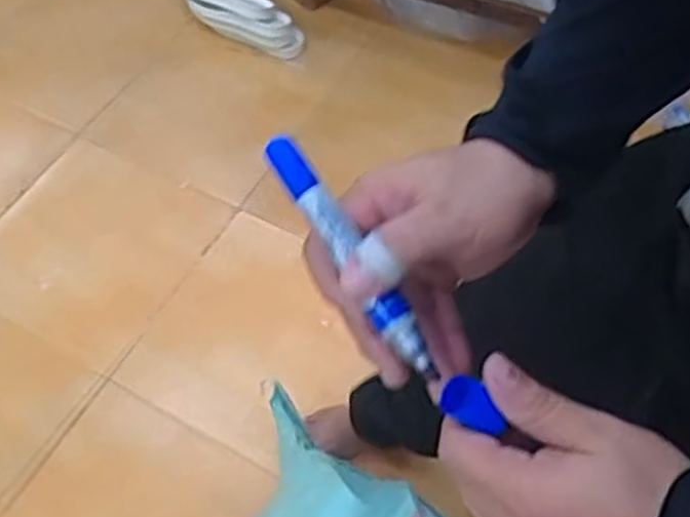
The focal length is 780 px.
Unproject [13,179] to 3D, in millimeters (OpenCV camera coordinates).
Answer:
(-659, -159, 1510)

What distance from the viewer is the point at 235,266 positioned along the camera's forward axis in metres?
1.361

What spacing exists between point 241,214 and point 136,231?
0.628 ft

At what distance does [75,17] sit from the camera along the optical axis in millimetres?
1824

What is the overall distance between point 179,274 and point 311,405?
324 mm

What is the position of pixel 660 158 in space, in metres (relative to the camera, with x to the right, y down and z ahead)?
(0.200, -0.064, 0.498)

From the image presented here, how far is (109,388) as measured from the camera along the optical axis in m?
1.231

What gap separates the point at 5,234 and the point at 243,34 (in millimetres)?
649

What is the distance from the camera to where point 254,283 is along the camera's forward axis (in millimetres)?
1345

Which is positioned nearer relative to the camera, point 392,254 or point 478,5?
point 392,254

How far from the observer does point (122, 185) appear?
1430 millimetres

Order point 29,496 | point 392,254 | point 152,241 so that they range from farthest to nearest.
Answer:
point 152,241, point 29,496, point 392,254

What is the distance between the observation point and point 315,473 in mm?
917

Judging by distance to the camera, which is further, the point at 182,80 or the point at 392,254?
the point at 182,80

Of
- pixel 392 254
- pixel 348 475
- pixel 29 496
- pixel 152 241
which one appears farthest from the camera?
pixel 152 241

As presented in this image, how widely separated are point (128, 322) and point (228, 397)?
21.2 centimetres

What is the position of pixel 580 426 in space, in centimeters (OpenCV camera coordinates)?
(9.9, 7.0, 33.8)

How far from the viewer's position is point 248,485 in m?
1.188

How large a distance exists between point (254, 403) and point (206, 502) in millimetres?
165

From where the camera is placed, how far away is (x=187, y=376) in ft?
4.122

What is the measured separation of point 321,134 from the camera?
1.508m

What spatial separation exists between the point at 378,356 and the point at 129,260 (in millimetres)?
1061

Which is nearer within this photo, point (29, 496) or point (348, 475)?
point (348, 475)
